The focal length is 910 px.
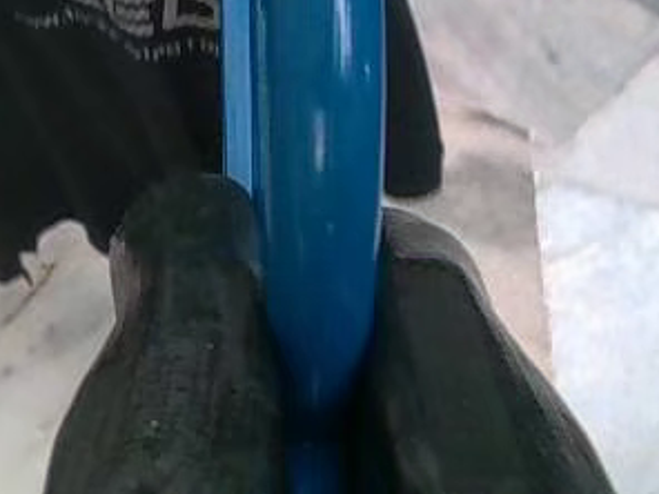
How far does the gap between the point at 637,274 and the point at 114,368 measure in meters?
0.931

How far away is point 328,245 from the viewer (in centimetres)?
6.9

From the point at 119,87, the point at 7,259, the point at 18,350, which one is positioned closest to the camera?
the point at 119,87

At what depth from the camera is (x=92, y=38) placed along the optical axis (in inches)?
18.50

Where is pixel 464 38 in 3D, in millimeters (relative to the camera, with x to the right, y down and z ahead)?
(163, -255, 1103)

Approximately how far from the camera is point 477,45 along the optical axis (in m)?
1.099

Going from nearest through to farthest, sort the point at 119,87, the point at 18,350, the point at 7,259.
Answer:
the point at 119,87 → the point at 7,259 → the point at 18,350

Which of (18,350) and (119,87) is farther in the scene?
(18,350)

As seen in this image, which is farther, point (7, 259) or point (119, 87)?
point (7, 259)

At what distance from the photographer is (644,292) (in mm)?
932

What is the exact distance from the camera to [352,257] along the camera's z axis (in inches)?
2.76

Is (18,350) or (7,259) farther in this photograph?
(18,350)

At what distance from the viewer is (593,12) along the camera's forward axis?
1.122m

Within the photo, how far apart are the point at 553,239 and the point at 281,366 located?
3.020ft

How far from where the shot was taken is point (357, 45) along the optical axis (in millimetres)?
66

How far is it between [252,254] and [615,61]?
1083 mm

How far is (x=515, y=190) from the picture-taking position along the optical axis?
0.993 metres

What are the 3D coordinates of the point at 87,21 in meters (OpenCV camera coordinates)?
(-0.127, -0.119, 0.455)

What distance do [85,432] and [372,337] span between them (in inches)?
0.91

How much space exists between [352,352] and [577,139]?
999mm

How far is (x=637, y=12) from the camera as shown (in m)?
1.119

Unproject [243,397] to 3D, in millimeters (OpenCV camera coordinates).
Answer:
(-6, 10, 63)
